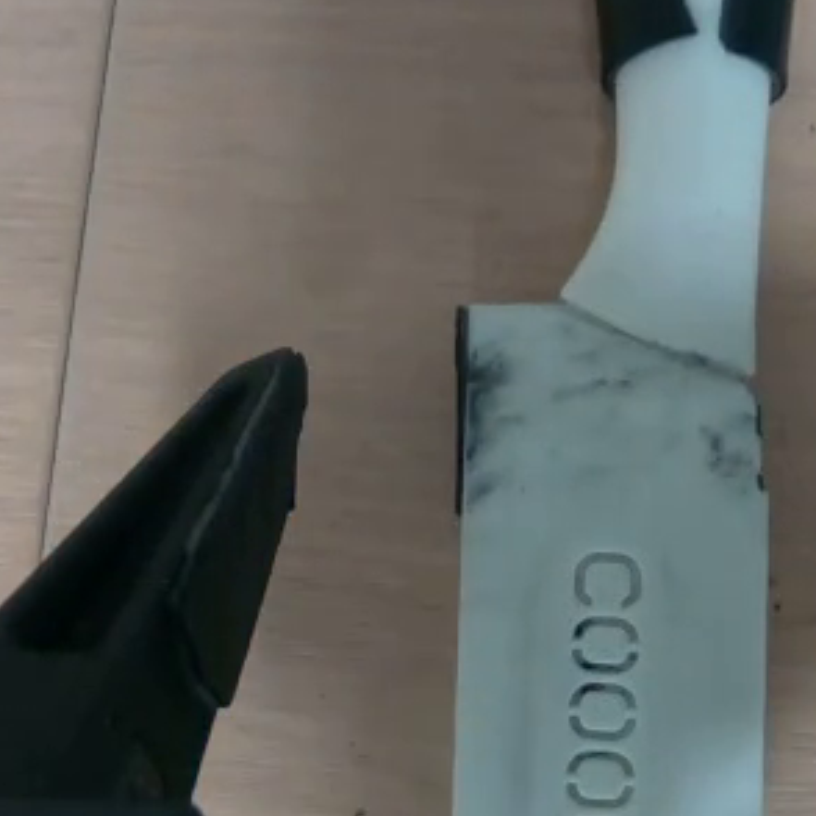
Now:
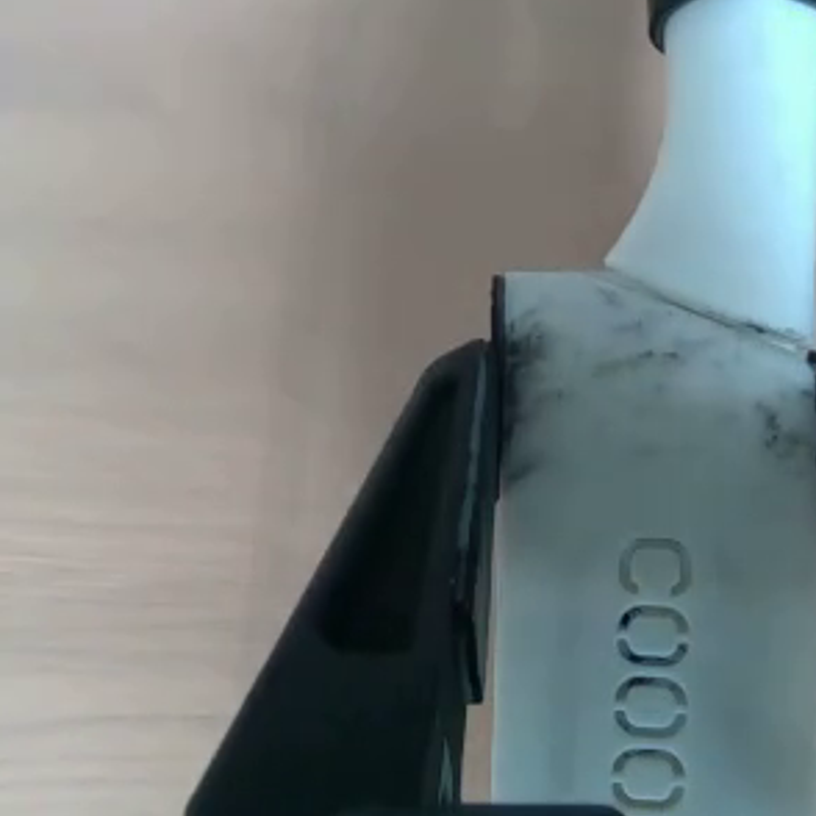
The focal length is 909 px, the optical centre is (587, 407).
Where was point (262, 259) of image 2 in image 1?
[26, 81]
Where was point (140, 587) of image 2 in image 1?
out of view
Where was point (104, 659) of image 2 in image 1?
out of view
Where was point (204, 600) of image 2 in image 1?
out of view
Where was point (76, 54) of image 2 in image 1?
out of view
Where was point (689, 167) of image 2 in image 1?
moved
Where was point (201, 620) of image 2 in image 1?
out of view
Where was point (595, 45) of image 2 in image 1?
out of view
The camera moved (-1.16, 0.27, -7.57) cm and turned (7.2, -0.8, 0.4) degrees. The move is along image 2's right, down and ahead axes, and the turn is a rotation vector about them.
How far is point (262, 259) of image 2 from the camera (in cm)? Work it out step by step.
Same point in image 1: (26, 81)
Lens distortion: small
With the camera's turn undone = (26, 81) rotated by (-7.2, 0.8, -0.4) degrees = (61, 211)
Disparity in x = 61 - 262 = -201 px
Pixels from centre = 61 - 587 = -526 px
Depth = (focal length × move right - pixels from centre × move ahead) / disparity = (909 × (-1.16) - (-526) × (-7.57)) / (-201) = (-1054.44 - 3981.82) / (-201) = -5036.26 / (-201) = 25.1 cm
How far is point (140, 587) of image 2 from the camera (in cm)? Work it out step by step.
Same point in image 1: out of view, so can't triangulate
Depth by eye ≈ 22.2 cm
